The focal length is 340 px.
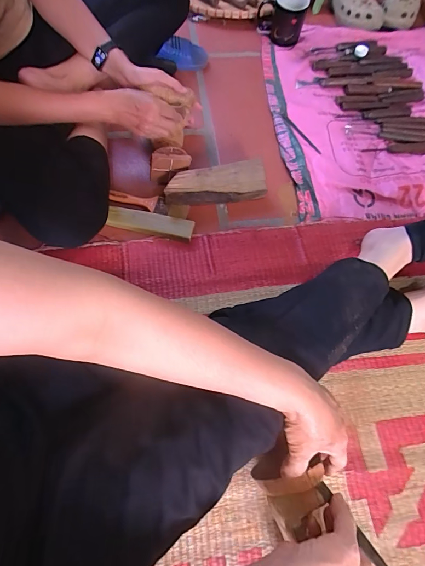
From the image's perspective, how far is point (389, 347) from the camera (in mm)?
555

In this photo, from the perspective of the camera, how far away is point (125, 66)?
602mm

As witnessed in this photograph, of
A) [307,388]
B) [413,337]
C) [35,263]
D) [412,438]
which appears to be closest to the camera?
[35,263]

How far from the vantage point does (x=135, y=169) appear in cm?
67.3

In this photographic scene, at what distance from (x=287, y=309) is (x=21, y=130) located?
530mm

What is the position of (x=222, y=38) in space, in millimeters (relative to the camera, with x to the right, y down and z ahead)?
(24, -643, 837)

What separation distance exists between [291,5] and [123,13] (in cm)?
37.4

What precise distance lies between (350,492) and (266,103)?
0.753 metres

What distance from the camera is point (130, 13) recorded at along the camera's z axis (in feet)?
2.126

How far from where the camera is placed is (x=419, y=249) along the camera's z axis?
51.7 centimetres

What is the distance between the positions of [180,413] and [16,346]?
0.181 metres

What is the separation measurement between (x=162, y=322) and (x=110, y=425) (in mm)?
165

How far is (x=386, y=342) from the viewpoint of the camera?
541 mm

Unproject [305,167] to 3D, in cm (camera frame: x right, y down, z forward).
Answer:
(19.1, -23.9, 67.8)

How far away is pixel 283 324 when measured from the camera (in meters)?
0.417

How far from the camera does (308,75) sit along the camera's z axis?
0.795 meters

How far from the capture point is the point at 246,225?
642 millimetres

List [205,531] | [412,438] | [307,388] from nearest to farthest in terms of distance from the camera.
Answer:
[307,388] → [205,531] → [412,438]

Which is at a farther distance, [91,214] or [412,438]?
[91,214]

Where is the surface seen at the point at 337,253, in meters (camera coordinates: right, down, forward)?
(0.230, -0.057, 0.625)

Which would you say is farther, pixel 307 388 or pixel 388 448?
pixel 388 448

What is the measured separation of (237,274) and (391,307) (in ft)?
0.816

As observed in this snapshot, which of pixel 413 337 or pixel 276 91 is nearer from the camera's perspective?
pixel 413 337
